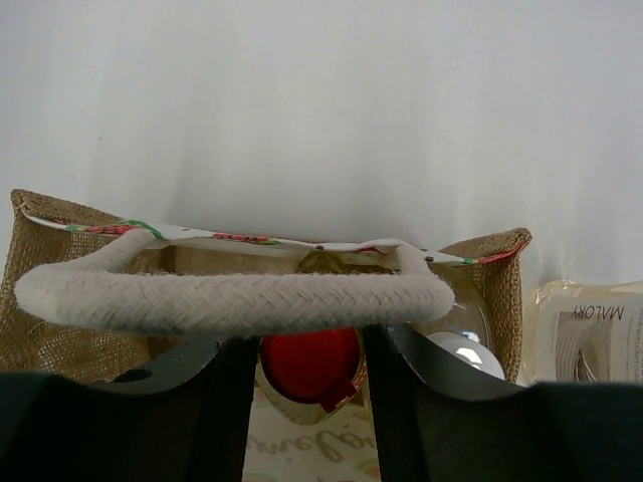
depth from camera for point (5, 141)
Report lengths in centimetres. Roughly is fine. 32 centimetres.
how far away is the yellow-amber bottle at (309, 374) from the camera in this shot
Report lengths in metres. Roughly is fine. 0.11 metres.
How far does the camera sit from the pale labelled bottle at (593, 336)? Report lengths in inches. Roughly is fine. 9 inches.
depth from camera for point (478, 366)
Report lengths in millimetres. 124 millimetres.
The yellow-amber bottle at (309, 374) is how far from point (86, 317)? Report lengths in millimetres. 63 millimetres.
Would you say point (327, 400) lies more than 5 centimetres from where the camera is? Yes.
